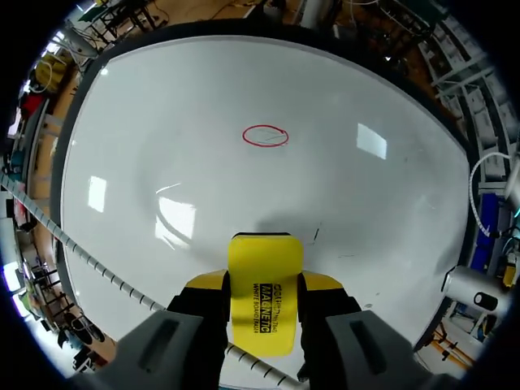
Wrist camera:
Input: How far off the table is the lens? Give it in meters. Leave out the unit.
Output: 0.162
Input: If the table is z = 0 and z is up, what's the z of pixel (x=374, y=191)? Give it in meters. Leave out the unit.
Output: 0.000
